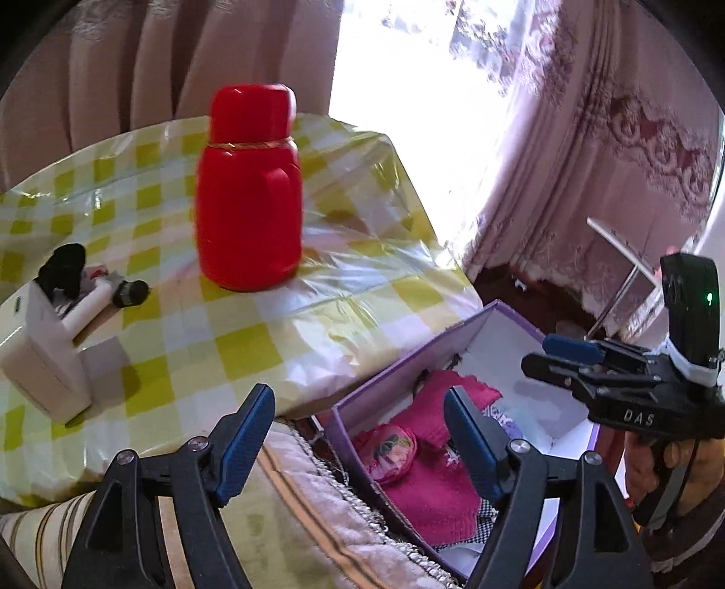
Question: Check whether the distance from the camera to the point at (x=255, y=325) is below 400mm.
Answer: yes

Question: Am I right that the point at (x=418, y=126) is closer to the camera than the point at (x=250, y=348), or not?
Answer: no

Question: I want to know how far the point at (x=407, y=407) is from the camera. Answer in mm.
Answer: 338

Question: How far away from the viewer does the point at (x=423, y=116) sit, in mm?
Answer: 817

